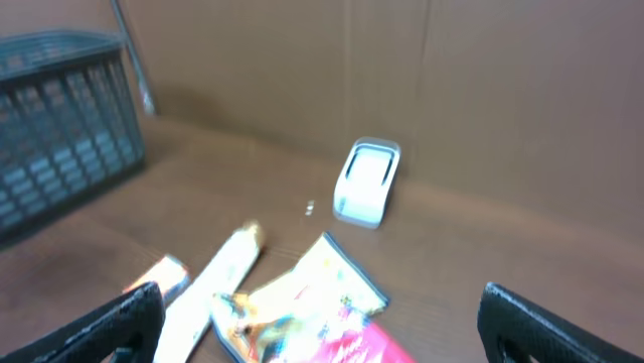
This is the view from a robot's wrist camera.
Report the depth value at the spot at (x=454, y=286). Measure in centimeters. 45.7 cm.
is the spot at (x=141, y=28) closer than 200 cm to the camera Yes.
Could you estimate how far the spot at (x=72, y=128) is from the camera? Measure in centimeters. 57.1 cm.
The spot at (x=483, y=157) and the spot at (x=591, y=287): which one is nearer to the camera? The spot at (x=591, y=287).
